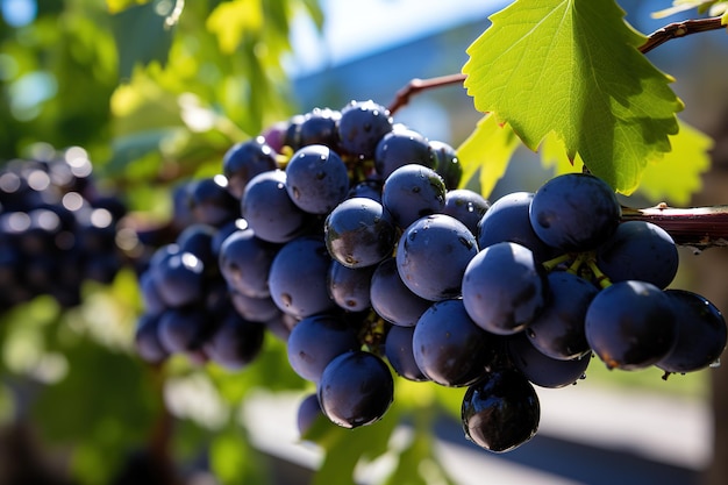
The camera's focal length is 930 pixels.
- Is distance camera to the vine branch located at (643, 49) smaller than 16 cm?
- No.
- Would the spot at pixel (408, 316) be more than 10 cm from the camera in this shot?
- Yes.
- What's the as-the-crow-flies distance from the vine branch located at (643, 49) to the dark purple grape located at (504, 287)? Report lengths in cm.
- 7.1 cm.
